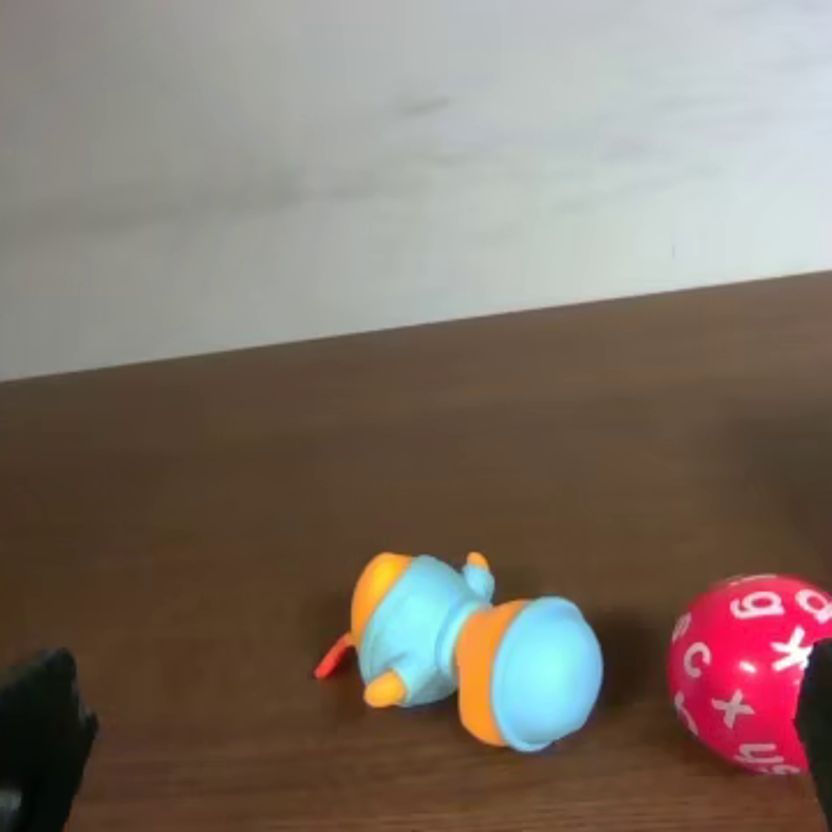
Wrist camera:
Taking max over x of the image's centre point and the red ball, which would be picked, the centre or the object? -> the object
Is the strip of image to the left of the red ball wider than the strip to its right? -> yes
